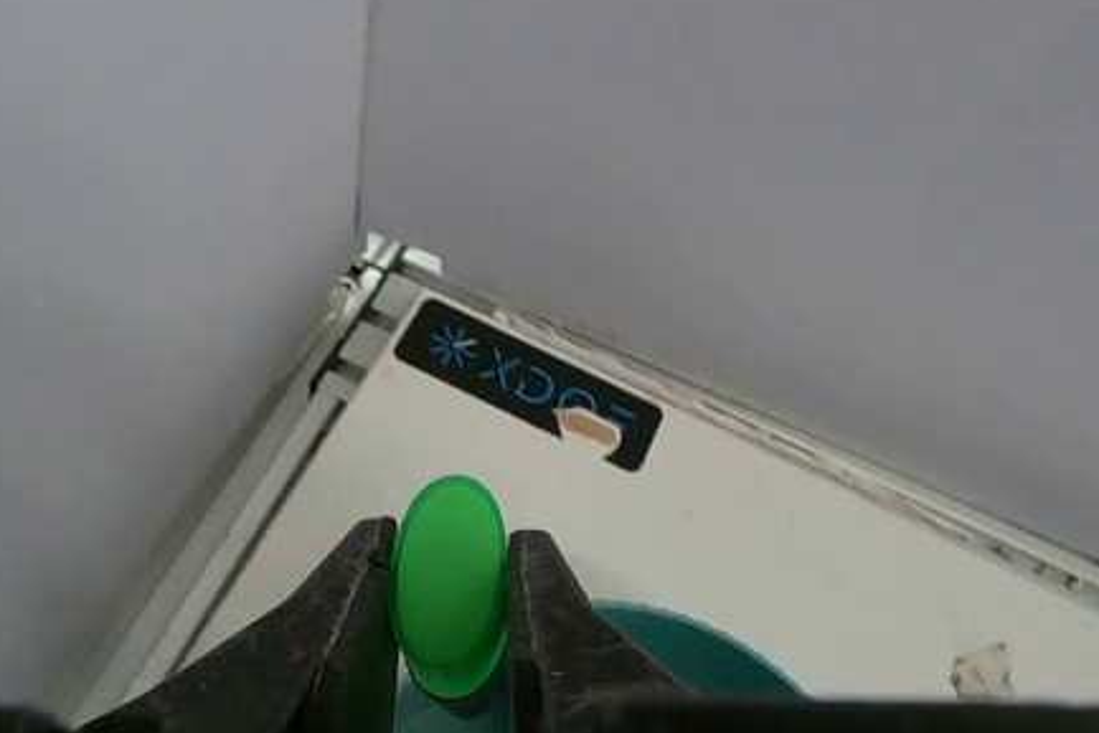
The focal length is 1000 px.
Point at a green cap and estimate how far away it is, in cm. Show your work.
Position in the image: (450, 541)
Edges: (450, 478), (450, 698)
Size in pixels = 698 - 478 = 220 px
True size ≈ 2.9 cm
Distance from the camera = focal length · true size / size in pixels = 1000 · 2.9 / 220 = 13.2 cm
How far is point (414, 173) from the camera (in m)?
0.400
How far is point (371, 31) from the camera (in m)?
0.347
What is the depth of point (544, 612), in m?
0.106
